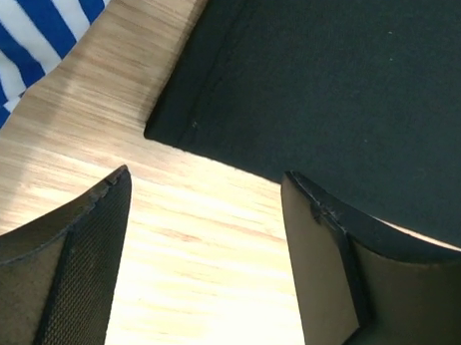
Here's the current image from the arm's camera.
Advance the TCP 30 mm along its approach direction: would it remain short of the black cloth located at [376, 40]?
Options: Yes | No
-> Yes
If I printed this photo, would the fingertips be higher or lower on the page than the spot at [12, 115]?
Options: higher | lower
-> lower
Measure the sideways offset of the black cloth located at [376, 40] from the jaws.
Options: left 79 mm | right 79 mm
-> right 79 mm
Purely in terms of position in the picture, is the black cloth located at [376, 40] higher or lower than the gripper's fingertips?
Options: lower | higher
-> higher
